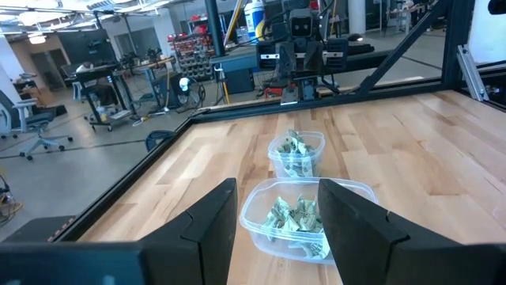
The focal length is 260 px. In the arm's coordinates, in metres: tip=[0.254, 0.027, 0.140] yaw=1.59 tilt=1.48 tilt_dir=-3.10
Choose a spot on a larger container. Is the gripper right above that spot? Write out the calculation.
Larger container: at (287, 188)
Where the gripper would land: below the image
Error right in the image ≈ 0.006 m
Error up in the image ≈ 0.170 m
Image right, in the arm's axes = (cos(yaw), sin(yaw)) = (cos(1.59), sin(1.59)) = (-0.019, 1.000)
Image up, in the arm's axes = (-sin(yaw), cos(yaw)) = (-1.000, -0.019)
Move = error right × image right + error up × image up = 0.006 × (-0.019, 1.000) + 0.170 × (-1.000, -0.019) = (-0.170, 0.003) m
Target = tip + move = (0.254, 0.027) + (-0.170, 0.003) = (0.084, 0.030) m
Distance to move = √((-0.170)² + 0.003²) = 0.170 m
Lined up (within 0.02 m)? 0.170 ≥ 0.02, so no
